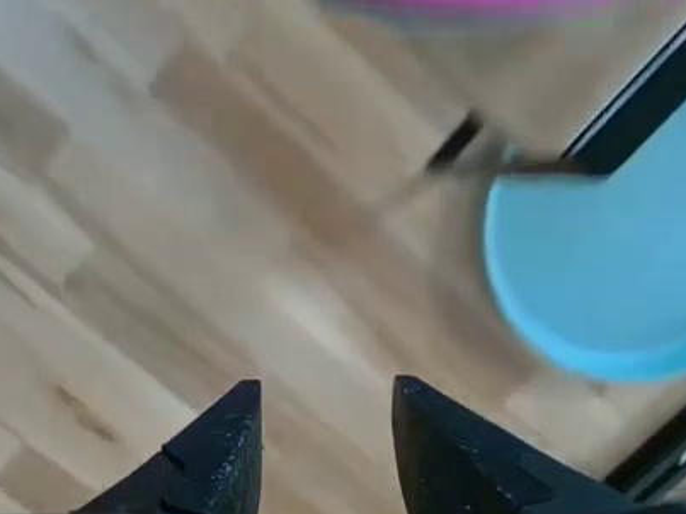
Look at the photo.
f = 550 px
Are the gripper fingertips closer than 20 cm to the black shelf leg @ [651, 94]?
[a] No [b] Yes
[b]
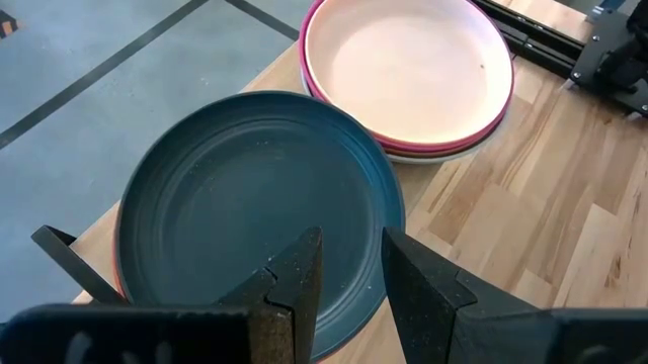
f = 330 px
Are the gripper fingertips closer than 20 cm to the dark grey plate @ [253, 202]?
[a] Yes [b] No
[a]
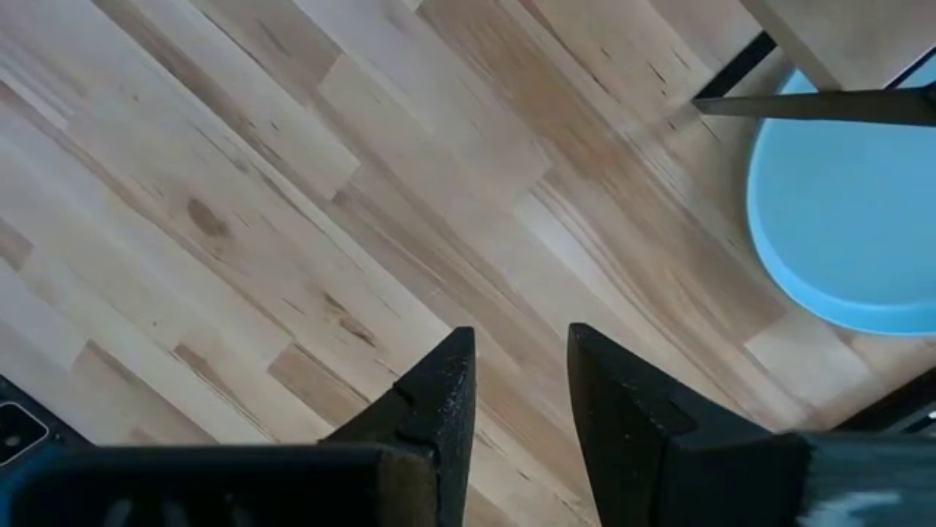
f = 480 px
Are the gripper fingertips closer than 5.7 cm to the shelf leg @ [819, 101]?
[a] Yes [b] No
[b]
